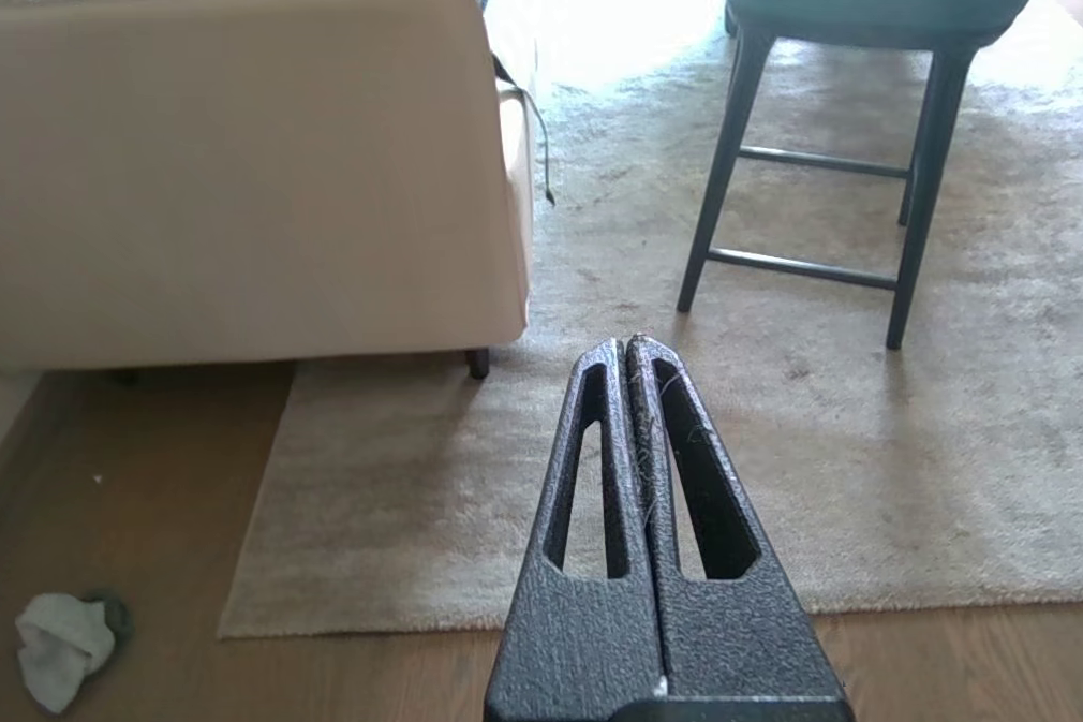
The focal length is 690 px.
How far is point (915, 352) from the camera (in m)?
1.20
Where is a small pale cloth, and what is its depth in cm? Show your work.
Pixel: (60, 623)
Endpoints: (23, 611), (92, 672)
Size in pixels = sqrt((92 - 23)**2 + (672 - 611)**2) = 92 px
Actual size ~ 11.6 cm
Distance from the camera = focal length * actual size / size in pixels = 690 * 11.6 / 92 = 87.0 cm
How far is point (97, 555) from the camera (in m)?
1.04
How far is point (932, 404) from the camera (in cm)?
112.2
